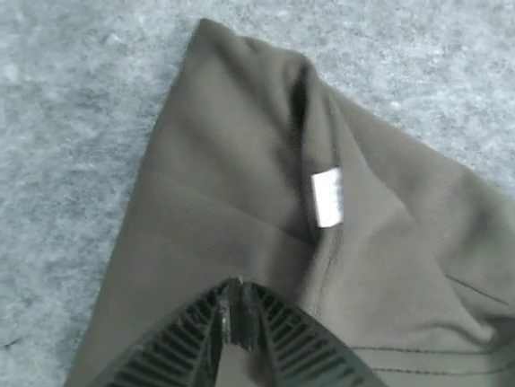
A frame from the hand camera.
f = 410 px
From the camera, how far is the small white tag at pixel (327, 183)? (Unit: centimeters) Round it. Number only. 14
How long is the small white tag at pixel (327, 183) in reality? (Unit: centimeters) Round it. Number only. 2
